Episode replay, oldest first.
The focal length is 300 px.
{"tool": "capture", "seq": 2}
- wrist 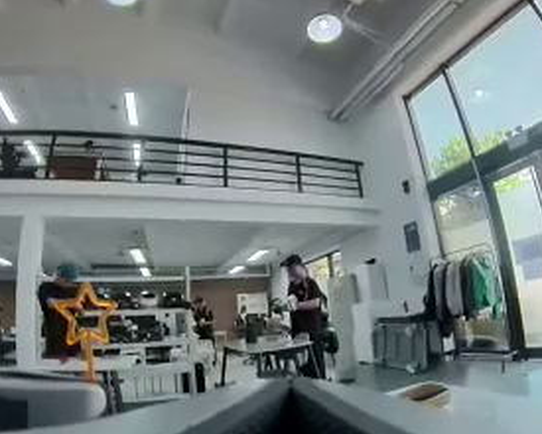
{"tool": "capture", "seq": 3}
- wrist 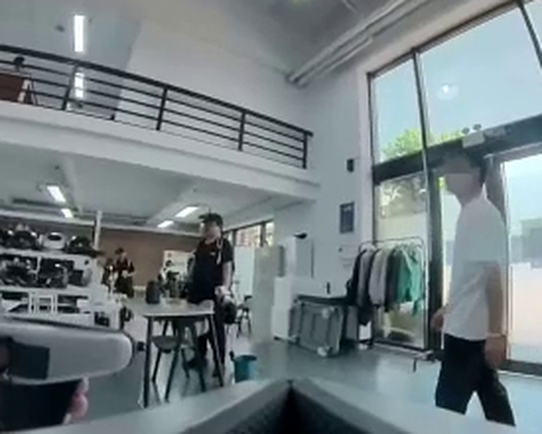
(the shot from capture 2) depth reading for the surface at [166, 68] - 17 ft
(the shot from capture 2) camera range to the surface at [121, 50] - 16 ft
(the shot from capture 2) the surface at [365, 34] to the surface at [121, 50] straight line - 15 ft
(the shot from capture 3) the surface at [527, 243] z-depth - 9 ft
